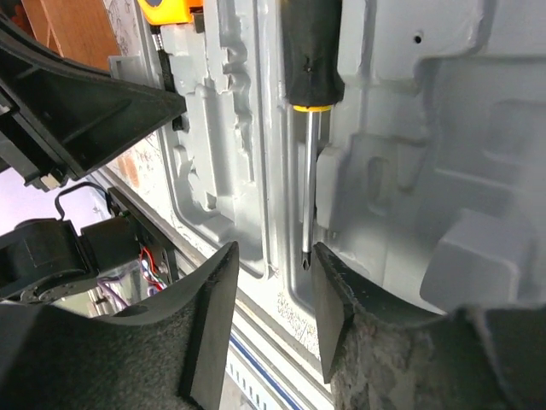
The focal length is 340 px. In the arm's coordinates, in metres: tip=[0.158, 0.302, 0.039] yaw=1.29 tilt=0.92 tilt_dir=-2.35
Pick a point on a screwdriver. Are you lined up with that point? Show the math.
Screwdriver: at (311, 21)
Going straight down, the gripper lands at: (294, 240)
Error right in the picture ≈ 0.008 m
Error up in the picture ≈ 0.090 m
Picture right, in the arm's axes = (cos(yaw), sin(yaw)) = (cos(1.29), sin(1.29)) = (0.277, 0.961)
Picture up, in the arm's axes = (-sin(yaw), cos(yaw)) = (-0.961, 0.277)
Move = error right × picture right + error up × picture up = 0.008 × (0.277, 0.961) + 0.090 × (-0.961, 0.277) = (-0.084, 0.033) m
Target = tip + move = (0.158, 0.302) + (-0.084, 0.033) = (0.074, 0.335) m
Distance to move = √((-0.084)² + 0.033²) = 0.090 m
Lined up (within 0.02 m)? 0.090 ≥ 0.02, so no
